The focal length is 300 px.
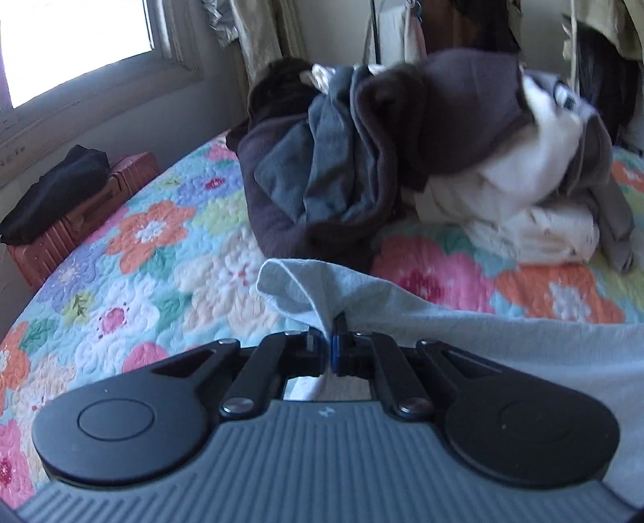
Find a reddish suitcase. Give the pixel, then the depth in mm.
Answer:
[81, 217], 466 mm

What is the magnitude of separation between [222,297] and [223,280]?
26 millimetres

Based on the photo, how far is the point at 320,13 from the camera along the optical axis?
107.0 cm

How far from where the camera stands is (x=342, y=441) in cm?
5.1

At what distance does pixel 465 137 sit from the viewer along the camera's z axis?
0.27 meters

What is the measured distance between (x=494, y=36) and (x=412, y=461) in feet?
3.71

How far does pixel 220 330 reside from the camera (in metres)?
0.27

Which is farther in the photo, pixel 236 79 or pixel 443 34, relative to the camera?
pixel 236 79

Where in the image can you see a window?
(72, 36)

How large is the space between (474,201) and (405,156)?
0.317 ft

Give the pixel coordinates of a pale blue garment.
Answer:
(502, 334)

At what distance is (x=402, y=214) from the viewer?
0.39 m

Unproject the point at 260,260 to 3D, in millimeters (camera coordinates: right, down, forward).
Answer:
(-76, 14, 347)

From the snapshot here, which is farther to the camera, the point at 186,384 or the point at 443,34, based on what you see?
the point at 443,34

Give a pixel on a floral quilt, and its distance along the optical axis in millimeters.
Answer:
(153,257), 375 millimeters

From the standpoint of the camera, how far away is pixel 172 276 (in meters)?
0.34

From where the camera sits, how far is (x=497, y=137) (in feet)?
0.77

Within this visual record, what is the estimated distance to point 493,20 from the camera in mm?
655

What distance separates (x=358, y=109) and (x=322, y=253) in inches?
5.73

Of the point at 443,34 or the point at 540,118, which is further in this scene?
the point at 443,34

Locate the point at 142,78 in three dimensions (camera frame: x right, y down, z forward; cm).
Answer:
(-65.9, -61.4, 80.0)
